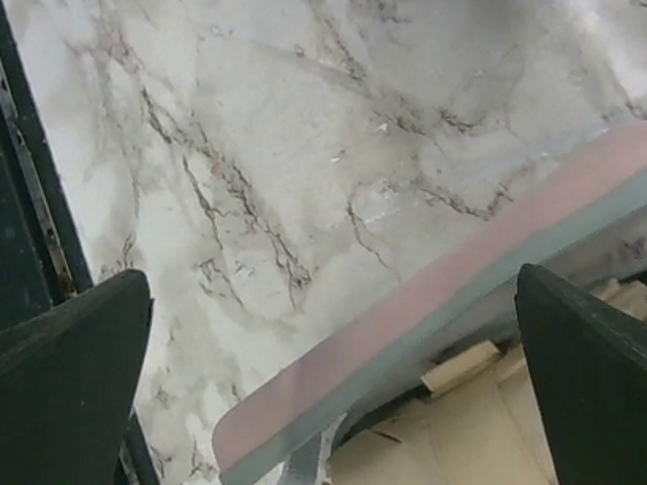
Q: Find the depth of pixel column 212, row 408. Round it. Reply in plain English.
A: Somewhere near 12 inches.
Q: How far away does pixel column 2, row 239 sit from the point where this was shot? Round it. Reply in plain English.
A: Its depth is about 14 inches.
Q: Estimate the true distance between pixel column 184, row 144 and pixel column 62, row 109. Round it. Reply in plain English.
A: I'd say 3 inches.
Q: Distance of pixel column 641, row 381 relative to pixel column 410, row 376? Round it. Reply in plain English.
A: ~6 inches
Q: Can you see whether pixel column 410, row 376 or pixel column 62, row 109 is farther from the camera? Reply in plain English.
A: pixel column 62, row 109
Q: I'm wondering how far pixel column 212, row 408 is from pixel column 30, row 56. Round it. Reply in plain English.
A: Best guess: 8 inches.
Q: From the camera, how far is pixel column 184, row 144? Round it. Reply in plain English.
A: Depth: 12 inches.
